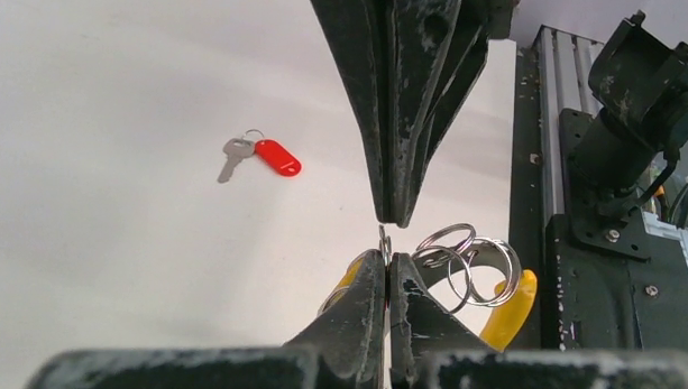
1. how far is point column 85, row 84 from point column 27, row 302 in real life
0.230 m
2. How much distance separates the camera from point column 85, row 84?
0.465 m
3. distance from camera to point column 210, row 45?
0.536 m
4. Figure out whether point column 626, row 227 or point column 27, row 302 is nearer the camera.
point column 27, row 302
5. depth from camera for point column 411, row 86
0.150 m
